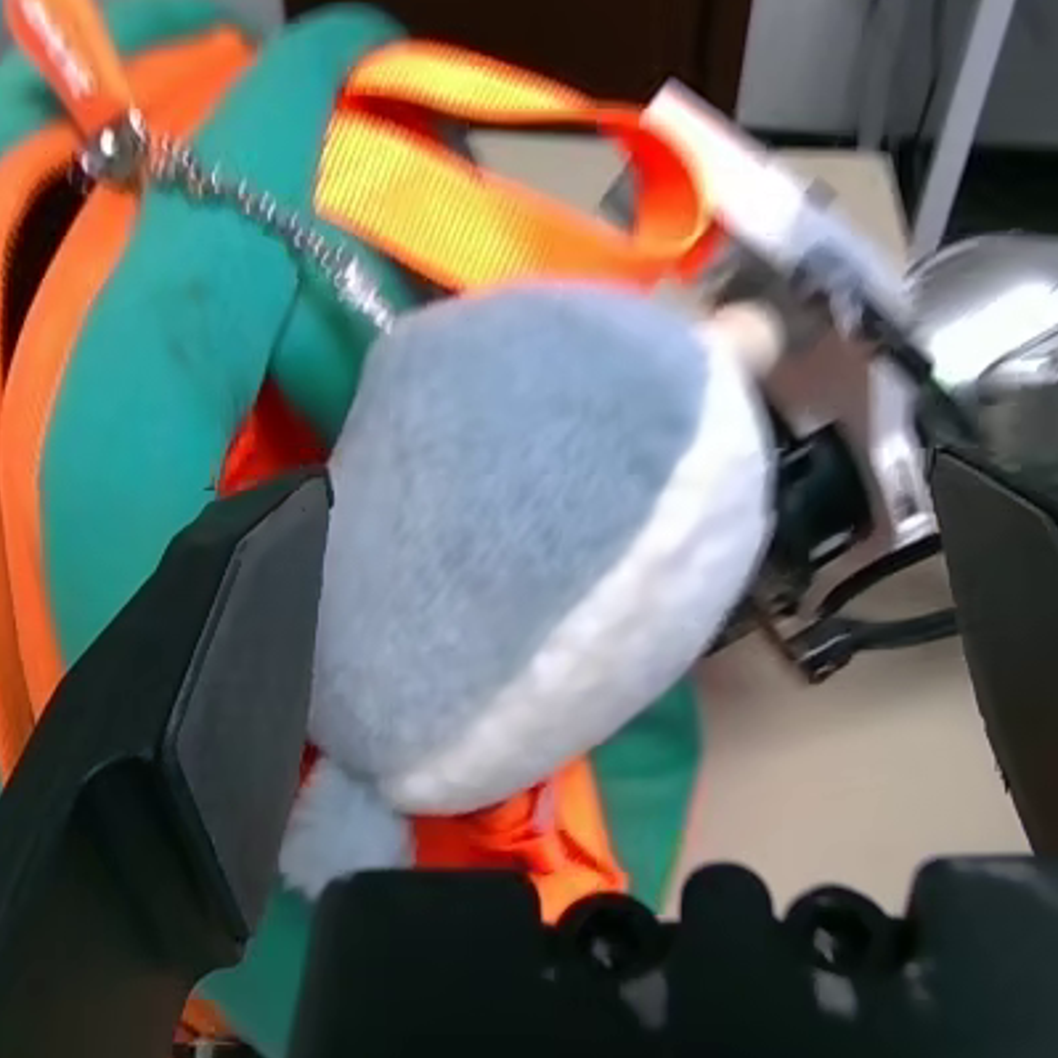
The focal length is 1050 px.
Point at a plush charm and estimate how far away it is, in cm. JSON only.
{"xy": [529, 531], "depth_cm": 13.5}
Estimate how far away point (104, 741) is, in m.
0.08
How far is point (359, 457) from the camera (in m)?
0.15
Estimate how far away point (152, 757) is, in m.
0.07
